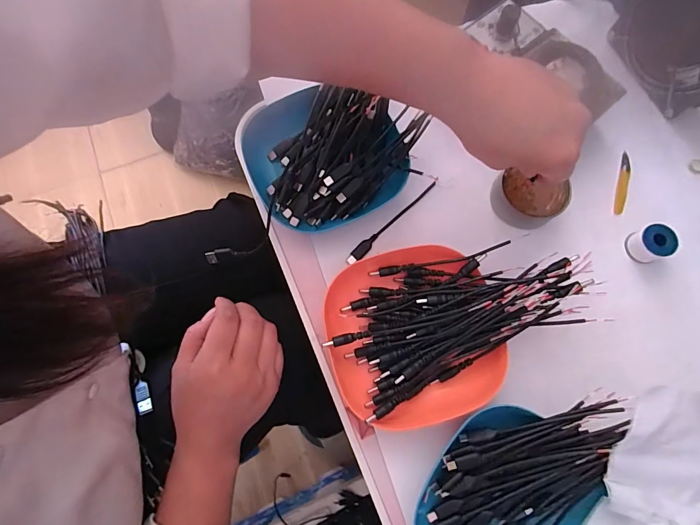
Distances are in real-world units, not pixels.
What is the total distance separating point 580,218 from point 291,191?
27.6cm

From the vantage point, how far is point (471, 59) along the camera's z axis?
23.9 centimetres

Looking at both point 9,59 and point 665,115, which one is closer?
point 9,59

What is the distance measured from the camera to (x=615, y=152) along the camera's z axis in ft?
1.28

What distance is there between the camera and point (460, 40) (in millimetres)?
235

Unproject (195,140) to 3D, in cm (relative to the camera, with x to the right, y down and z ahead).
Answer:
(-34.4, -27.3, 87.0)

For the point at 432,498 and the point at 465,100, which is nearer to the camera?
the point at 465,100

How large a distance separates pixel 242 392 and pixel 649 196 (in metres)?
0.42

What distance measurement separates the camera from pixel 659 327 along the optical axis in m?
0.34

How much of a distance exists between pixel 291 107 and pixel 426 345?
254 mm

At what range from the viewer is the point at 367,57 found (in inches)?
9.67

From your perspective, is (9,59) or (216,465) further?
(216,465)

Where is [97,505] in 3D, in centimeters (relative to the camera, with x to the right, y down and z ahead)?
(-16.2, 15.6, 25.0)

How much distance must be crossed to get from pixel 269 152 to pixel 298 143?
0.097 ft

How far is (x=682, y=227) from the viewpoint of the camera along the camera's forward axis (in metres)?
0.37

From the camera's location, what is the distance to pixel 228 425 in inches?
12.53

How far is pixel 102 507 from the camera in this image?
9.96 inches

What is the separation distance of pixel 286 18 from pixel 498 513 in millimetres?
379

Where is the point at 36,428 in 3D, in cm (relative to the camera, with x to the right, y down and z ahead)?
(-17.7, 9.4, 22.0)

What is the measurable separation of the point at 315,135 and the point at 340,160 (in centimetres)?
3.4

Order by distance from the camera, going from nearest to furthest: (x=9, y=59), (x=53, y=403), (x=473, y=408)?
(x=9, y=59), (x=53, y=403), (x=473, y=408)

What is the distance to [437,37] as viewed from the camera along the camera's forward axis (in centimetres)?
23.4

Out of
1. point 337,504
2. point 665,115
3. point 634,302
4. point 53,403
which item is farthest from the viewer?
point 337,504
